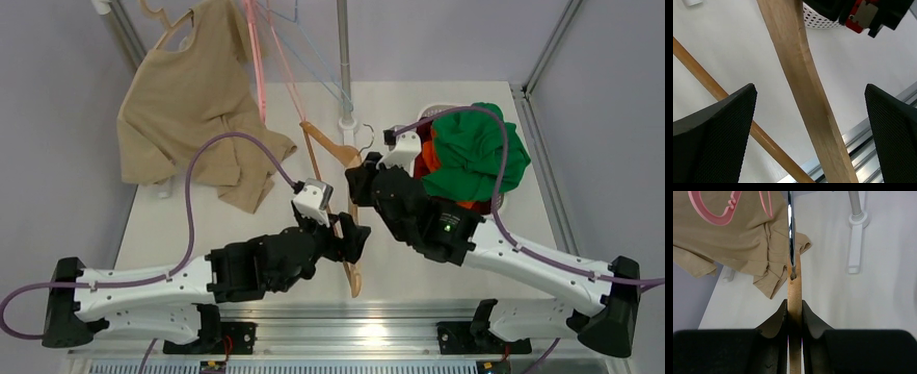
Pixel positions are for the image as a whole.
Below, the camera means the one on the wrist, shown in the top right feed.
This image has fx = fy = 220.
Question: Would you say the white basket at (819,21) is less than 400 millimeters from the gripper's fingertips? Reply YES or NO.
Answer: YES

